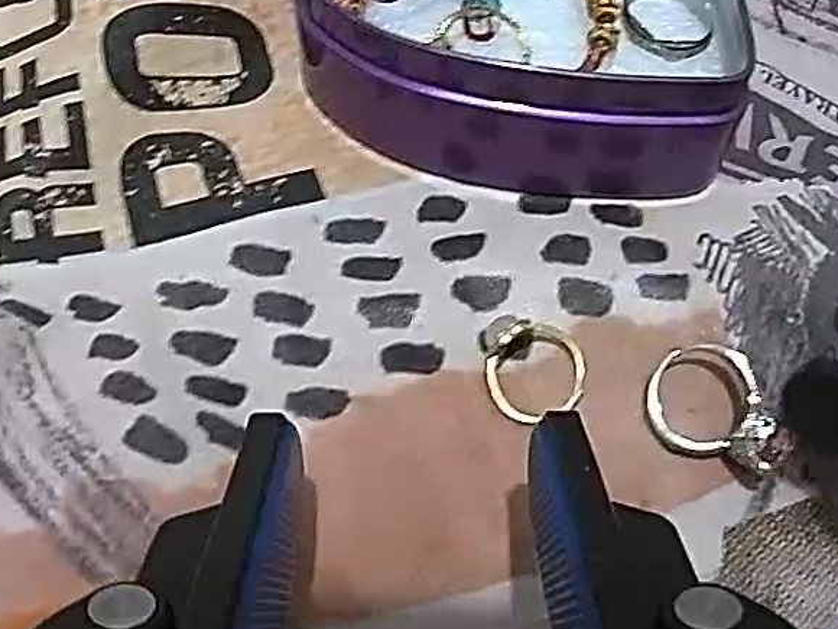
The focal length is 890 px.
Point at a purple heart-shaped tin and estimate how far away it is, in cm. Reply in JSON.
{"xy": [535, 126], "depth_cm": 17.6}
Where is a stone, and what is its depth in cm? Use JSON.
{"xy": [715, 408], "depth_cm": 16.4}
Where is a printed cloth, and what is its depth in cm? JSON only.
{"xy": [15, 39], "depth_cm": 19.3}
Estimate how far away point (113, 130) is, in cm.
18.4
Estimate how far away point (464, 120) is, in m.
0.18
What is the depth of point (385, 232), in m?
0.18
